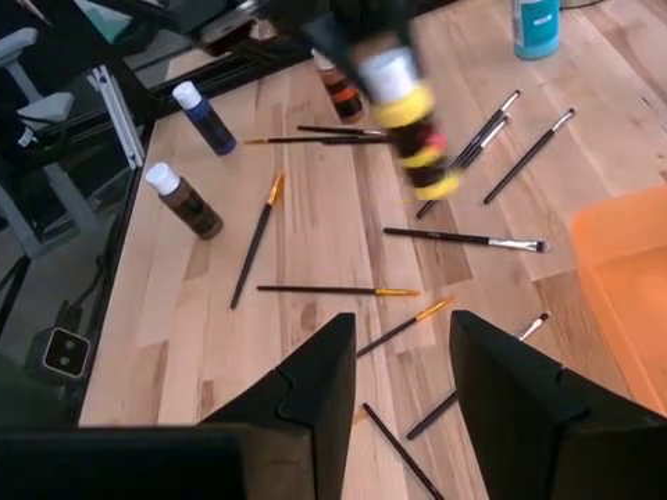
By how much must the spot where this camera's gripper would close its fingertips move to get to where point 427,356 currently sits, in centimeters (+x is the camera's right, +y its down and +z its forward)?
(5.6, 6.6, 24.9)

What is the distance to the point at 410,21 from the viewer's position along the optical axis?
25.7cm

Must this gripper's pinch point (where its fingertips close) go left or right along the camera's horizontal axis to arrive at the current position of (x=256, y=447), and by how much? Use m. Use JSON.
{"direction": "left", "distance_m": 0.025}

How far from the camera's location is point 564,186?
39.5 centimetres

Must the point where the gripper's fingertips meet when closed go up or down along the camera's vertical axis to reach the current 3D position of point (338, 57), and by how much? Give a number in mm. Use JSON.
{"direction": "up", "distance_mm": 129}

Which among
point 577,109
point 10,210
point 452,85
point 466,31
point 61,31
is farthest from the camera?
point 10,210

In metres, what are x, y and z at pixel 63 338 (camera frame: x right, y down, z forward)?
(-0.268, 0.088, 0.470)

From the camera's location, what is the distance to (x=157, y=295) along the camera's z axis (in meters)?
0.516

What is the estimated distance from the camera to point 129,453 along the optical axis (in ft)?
0.120

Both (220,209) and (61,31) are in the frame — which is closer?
(220,209)

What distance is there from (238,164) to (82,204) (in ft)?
1.300

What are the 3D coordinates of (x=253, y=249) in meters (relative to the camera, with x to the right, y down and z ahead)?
(-0.085, -0.001, 0.496)

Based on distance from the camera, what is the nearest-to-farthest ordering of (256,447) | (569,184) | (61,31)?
1. (256,447)
2. (569,184)
3. (61,31)

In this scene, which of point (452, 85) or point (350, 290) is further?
point (452, 85)

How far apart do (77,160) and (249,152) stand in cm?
39.1

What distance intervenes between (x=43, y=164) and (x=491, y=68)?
740 millimetres

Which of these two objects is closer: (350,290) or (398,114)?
(398,114)

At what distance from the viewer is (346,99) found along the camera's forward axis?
53.3 centimetres

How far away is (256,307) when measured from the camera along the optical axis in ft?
1.484

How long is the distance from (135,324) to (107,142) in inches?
16.39

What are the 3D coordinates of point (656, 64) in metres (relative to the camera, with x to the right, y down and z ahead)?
(0.329, -0.189, 0.433)

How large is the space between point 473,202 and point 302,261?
0.178 meters

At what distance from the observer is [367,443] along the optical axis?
336 mm

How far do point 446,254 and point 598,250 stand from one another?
123 mm

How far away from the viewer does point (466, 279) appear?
381 millimetres

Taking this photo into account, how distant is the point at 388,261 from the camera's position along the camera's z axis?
423 mm

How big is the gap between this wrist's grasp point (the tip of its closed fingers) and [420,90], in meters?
0.195
